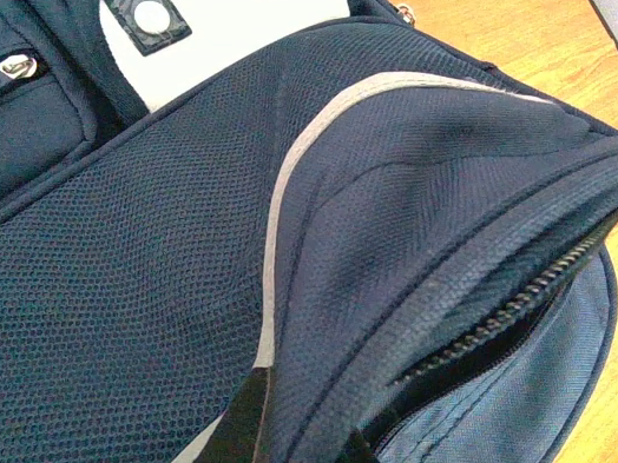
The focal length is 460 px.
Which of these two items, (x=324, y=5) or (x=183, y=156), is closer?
(x=183, y=156)

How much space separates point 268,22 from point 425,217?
0.495 feet

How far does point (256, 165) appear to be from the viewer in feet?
0.47

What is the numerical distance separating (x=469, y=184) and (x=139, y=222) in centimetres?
9.5

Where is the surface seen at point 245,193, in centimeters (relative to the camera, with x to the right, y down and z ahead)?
(-1.9, -1.1, 13.9)

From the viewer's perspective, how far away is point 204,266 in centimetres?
13.0

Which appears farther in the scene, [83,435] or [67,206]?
[67,206]

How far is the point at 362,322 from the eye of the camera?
2.92 inches

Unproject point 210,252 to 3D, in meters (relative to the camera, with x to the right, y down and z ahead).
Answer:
(-0.028, 0.006, 0.132)

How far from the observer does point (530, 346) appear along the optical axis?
18.2 centimetres

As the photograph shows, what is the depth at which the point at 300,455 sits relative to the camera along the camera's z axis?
2.61 inches

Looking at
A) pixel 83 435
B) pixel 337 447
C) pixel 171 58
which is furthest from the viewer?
pixel 171 58

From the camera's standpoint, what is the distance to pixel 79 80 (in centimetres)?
17.6

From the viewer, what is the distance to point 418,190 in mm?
93

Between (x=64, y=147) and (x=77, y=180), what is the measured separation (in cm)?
3.4

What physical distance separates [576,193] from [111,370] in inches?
4.41

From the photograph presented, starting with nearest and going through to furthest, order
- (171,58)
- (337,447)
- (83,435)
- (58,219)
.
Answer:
1. (337,447)
2. (83,435)
3. (58,219)
4. (171,58)

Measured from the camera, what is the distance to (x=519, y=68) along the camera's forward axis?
1.491ft

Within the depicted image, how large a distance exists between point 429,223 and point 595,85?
51.9 cm

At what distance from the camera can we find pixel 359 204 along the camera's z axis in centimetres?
9.5

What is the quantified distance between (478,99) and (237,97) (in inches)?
3.16

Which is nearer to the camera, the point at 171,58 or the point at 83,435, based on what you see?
the point at 83,435

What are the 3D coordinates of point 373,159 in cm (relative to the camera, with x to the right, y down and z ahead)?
(1.4, -1.6, 10.2)
